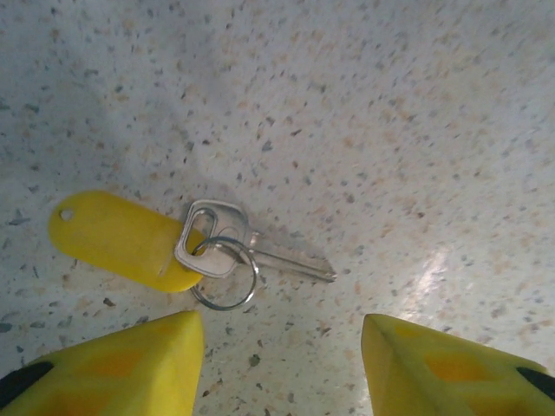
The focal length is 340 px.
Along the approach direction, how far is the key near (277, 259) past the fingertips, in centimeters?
2.3cm
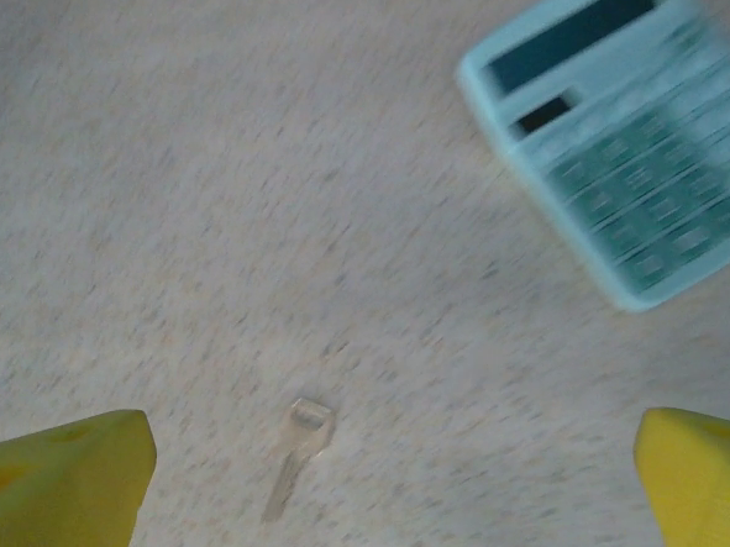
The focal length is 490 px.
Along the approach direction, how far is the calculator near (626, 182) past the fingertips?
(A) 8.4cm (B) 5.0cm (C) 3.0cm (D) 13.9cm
D
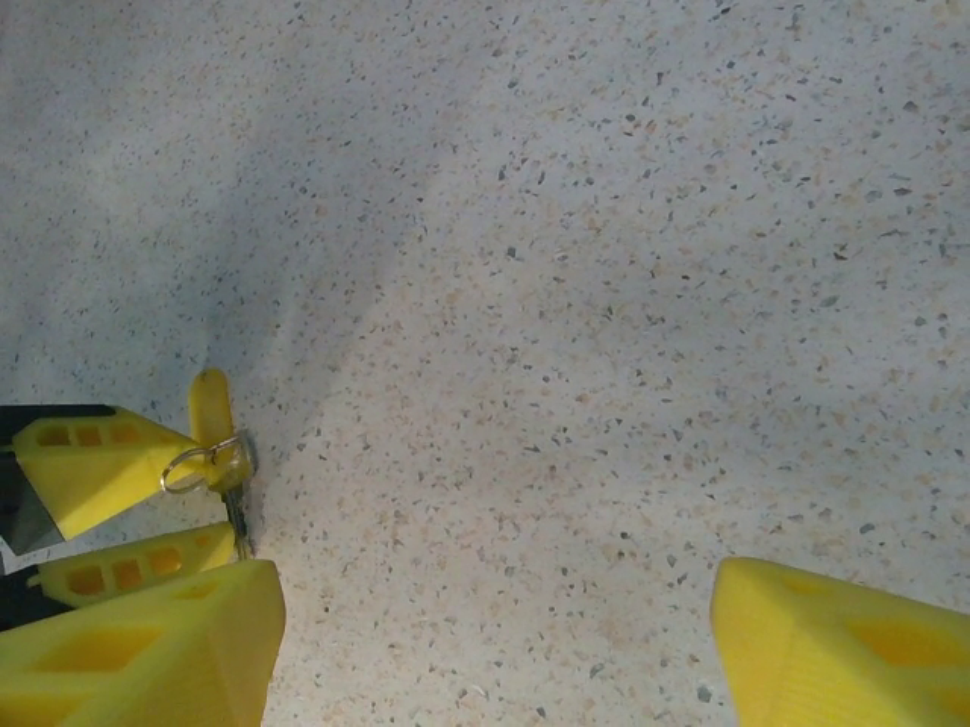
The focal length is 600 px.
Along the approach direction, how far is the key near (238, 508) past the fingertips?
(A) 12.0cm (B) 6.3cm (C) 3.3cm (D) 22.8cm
A
